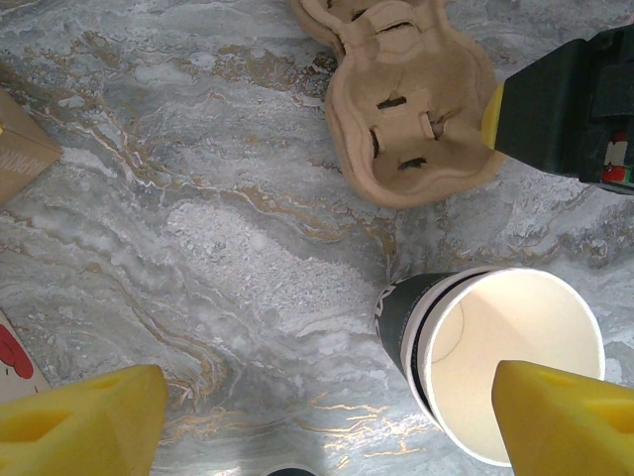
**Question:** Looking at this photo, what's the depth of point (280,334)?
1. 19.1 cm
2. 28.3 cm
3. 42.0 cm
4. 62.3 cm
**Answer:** 2

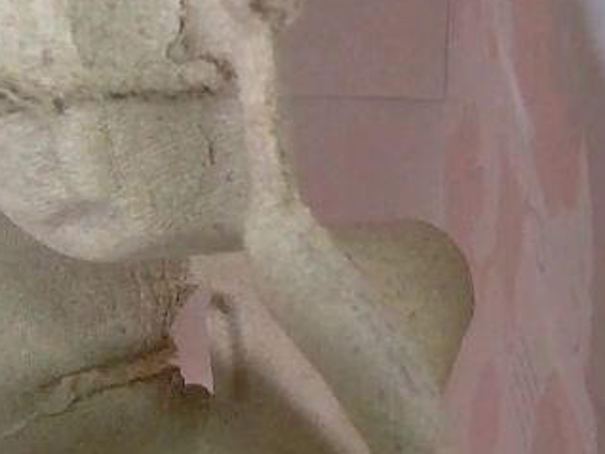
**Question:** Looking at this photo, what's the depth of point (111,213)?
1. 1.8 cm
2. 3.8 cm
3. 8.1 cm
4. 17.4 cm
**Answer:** 3

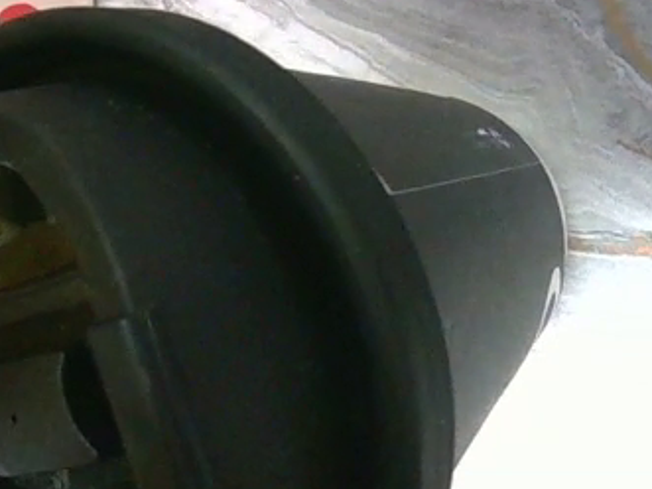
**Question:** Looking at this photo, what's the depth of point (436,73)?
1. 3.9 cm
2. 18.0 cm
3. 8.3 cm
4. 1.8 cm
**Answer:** 2

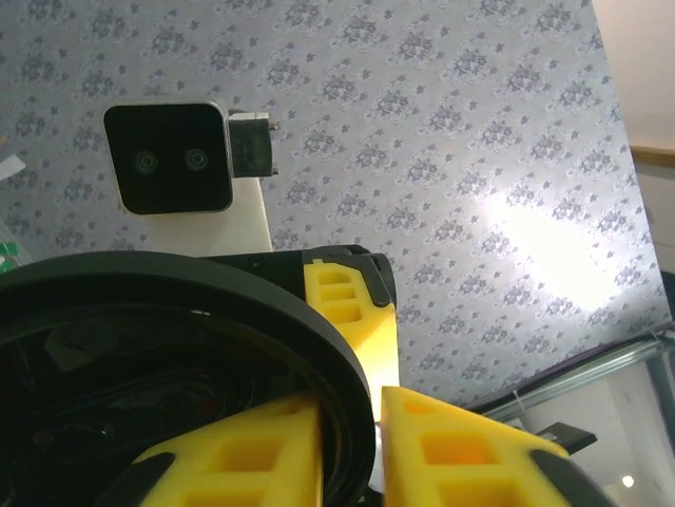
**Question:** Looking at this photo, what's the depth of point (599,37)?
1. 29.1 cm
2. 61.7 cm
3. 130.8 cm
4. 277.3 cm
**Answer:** 2

